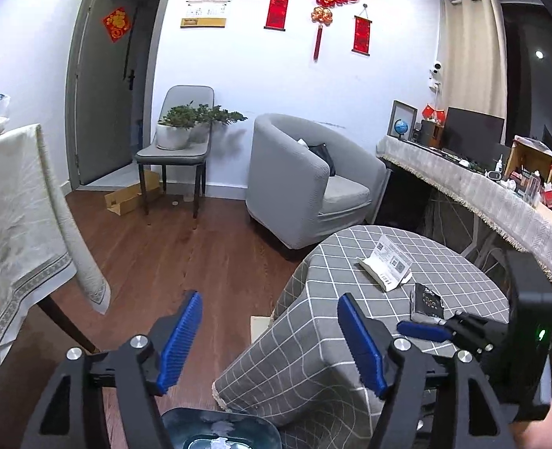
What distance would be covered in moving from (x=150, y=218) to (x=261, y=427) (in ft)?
4.361

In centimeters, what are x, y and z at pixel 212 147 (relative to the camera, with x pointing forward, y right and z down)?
(157.9, -44.5, -54.2)

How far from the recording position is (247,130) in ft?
5.085

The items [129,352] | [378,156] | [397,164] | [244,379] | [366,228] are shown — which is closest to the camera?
[129,352]

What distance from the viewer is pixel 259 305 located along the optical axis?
92.3cm

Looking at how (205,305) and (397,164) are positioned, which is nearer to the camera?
(205,305)

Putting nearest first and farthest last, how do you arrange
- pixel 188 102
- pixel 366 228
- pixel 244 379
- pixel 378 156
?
pixel 244 379
pixel 366 228
pixel 188 102
pixel 378 156

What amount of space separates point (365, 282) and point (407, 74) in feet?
6.175

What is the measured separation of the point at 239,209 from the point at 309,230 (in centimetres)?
67.2

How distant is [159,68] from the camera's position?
4.081ft

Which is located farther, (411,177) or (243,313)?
(411,177)

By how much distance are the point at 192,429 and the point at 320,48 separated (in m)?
1.982

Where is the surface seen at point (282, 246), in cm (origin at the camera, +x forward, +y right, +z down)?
(130.8, 3.3, 12.2)

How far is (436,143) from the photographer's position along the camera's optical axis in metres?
1.501

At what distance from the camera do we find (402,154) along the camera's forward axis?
4.651 ft

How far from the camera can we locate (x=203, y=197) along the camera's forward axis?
170.5 cm

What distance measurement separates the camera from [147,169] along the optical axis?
5.282 feet

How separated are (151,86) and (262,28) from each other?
0.858 meters

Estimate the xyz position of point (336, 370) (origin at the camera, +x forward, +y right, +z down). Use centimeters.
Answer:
(20.7, 6.3, 14.9)

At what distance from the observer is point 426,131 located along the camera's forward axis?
1496 millimetres

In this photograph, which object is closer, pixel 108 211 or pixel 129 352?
pixel 129 352

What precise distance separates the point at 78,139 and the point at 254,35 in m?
1.686

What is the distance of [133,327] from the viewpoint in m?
0.694
